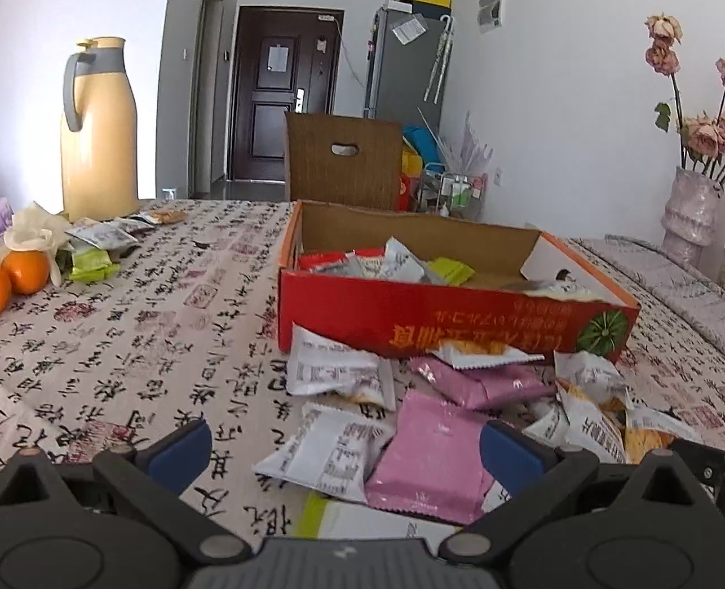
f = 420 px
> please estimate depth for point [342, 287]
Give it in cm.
About 29.8 cm
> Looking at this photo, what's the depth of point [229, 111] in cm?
About 429.4 cm
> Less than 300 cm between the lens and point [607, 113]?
Yes
